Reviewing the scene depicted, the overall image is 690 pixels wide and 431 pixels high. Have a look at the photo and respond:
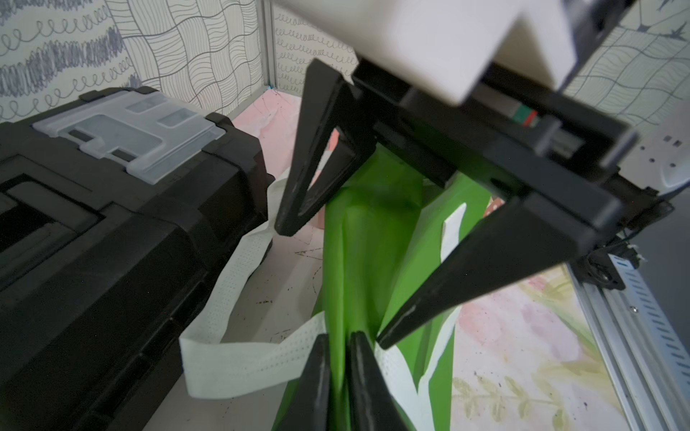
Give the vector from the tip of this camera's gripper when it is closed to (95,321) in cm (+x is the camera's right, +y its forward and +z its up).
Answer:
(-14.4, 4.6, -1.1)

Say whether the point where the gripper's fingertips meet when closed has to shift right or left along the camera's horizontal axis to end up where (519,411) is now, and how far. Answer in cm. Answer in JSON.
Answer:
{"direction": "right", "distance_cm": 20.2}

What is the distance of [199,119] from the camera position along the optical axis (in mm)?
231

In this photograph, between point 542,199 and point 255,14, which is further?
point 255,14

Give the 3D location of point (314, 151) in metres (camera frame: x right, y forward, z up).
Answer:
(-0.012, 0.112, 0.025)

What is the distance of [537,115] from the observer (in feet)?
0.253

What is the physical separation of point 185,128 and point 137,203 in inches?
3.46

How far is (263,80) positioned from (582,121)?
79.1 centimetres

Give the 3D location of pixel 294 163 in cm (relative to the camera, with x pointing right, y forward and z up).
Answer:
(-2.2, 11.7, 2.1)

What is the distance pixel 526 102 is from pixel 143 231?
0.212 metres

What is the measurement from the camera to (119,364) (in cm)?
16.2

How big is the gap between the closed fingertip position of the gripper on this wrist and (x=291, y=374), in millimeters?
30

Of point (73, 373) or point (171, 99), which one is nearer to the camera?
point (73, 373)

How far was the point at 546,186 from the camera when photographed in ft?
0.226

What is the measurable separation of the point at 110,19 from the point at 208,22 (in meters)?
0.196

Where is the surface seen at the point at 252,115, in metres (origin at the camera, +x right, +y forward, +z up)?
(-0.213, 0.588, 0.215)

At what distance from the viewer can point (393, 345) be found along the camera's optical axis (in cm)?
9.8

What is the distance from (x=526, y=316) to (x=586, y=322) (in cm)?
9.4

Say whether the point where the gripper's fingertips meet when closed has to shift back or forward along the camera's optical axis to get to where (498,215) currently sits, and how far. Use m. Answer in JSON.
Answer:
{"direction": "back", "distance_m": 0.020}

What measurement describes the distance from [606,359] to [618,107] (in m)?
0.567

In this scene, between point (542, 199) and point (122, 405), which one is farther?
point (122, 405)

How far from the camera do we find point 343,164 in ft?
0.480

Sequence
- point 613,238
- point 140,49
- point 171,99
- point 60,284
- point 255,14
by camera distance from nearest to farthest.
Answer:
point 60,284 < point 171,99 < point 140,49 < point 613,238 < point 255,14

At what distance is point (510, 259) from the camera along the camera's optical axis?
7.3cm

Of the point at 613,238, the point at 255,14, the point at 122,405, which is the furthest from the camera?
the point at 255,14

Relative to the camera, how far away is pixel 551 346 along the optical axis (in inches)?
12.79

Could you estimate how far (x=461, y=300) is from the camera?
83mm
